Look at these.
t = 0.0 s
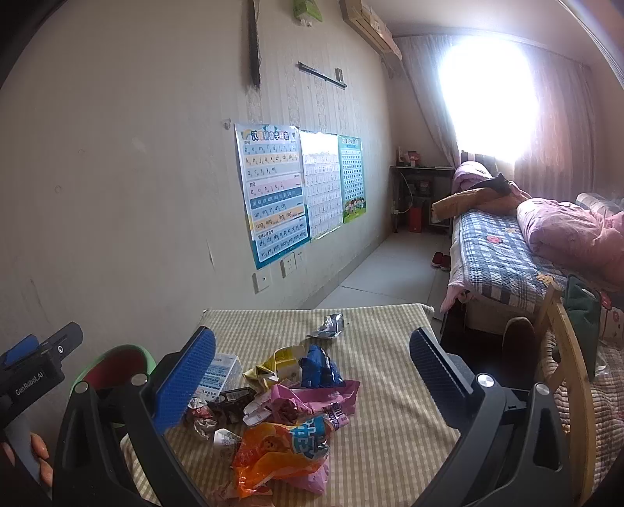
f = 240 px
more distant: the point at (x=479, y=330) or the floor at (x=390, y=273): The floor at (x=390, y=273)
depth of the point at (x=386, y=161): 85 inches
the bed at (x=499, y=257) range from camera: 24 inches
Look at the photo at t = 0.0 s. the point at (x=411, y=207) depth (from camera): 95 inches
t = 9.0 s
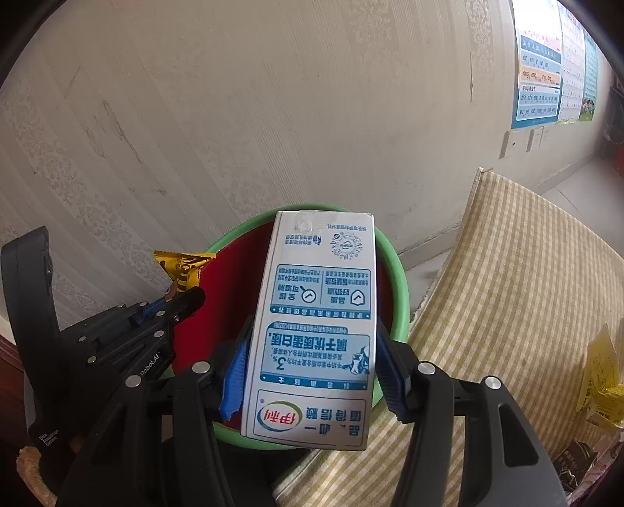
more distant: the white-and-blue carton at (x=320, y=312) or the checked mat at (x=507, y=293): The checked mat
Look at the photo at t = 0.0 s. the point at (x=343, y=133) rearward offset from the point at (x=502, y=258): 31 inches
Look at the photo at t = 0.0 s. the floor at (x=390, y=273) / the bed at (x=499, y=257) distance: 42 inches
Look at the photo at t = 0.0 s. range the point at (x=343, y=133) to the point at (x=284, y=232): 33 inches
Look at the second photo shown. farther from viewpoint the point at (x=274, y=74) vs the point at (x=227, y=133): The point at (x=227, y=133)
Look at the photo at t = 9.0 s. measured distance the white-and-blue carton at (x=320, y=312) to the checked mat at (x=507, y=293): 8 inches
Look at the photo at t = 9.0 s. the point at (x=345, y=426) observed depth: 3 inches
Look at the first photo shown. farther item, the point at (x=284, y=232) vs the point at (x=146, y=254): The point at (x=284, y=232)
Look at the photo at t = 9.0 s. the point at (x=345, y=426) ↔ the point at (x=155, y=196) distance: 15 inches
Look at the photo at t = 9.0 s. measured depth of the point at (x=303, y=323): 4 inches
